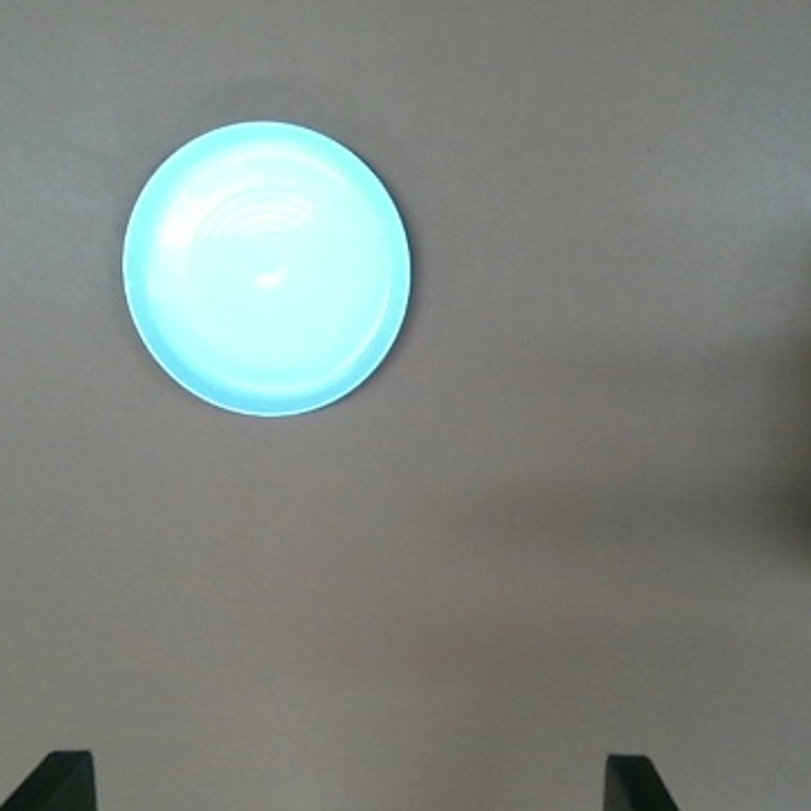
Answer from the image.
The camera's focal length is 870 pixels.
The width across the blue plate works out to 18.7 centimetres.
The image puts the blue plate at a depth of 56.7 centimetres.
